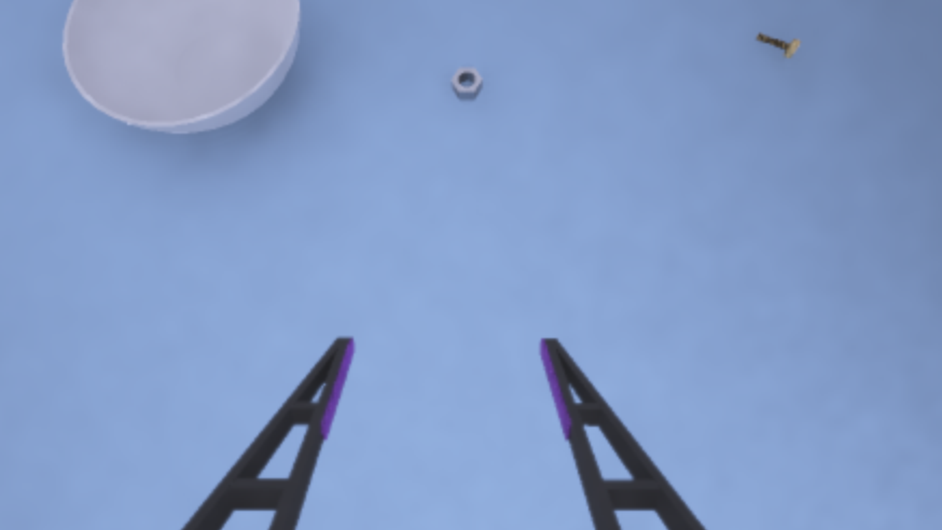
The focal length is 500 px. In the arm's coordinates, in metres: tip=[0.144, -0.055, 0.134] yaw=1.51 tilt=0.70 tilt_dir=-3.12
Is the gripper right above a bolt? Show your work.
Bolt: pixel (779, 44)
Spot straight below the gripper: (469, 387)
Gap right in the picture ≈ 0.218 m
Gap up in the picture ≈ 0.237 m
Picture right, in the arm's axes = (cos(yaw), sin(yaw)) = (cos(1.51), sin(1.51)) = (0.061, 0.998)
Picture up, in the arm's axes = (-sin(yaw), cos(yaw)) = (-0.998, 0.061)
Move = gap right × picture right + gap up × picture up = 0.218 × (0.061, 0.998) + 0.237 × (-0.998, 0.061) = (-0.223, 0.232) m
Goal = tip + move = (0.144, -0.055) + (-0.223, 0.232) = (-0.079, 0.177) m
Length of the move = √((-0.223)² + 0.232²) = 0.322 m
Lined up (within 0.02 m)? 0.322 ≥ 0.02, so no
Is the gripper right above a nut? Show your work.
Nut: pixel (466, 76)
Spot straight below the gripper: (469, 387)
Gap right in the picture ≈ -0.001 m
Gap up in the picture ≈ 0.220 m
Picture right, in the arm's axes = (cos(yaw), sin(yaw)) = (cos(1.51), sin(1.51)) = (0.061, 0.998)
Picture up, in the arm's axes = (-sin(yaw), cos(yaw)) = (-0.998, 0.061)
Move = gap right × picture right + gap up × picture up = -0.001 × (0.061, 0.998) + 0.220 × (-0.998, 0.061) = (-0.220, 0.012) m
Goal = tip + move = (0.144, -0.055) + (-0.220, 0.012) = (-0.076, -0.043) m
Length of the move = √((-0.220)² + 0.012²) = 0.220 m
Lined up (within 0.02 m)? 0.220 ≥ 0.02, so no
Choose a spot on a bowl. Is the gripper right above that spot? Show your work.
Bowl: pixel (184, 29)
Spot straight below the gripper: (469, 387)
Gap right in the picture ≈ -0.217 m
Gap up in the picture ≈ 0.269 m
Picture right, in the arm's axes = (cos(yaw), sin(yaw)) = (cos(1.51), sin(1.51)) = (0.061, 0.998)
Picture up, in the arm's axes = (-sin(yaw), cos(yaw)) = (-0.998, 0.061)
Move = gap right × picture right + gap up × picture up = -0.217 × (0.061, 0.998) + 0.269 × (-0.998, 0.061) = (-0.282, -0.200) m
Goal = tip + move = (0.144, -0.055) + (-0.282, -0.200) = (-0.138, -0.255) m
Length of the move = √((-0.282)² + (-0.200)²) = 0.346 m
Lined up (within 0.02 m)? 0.346 ≥ 0.02, so no
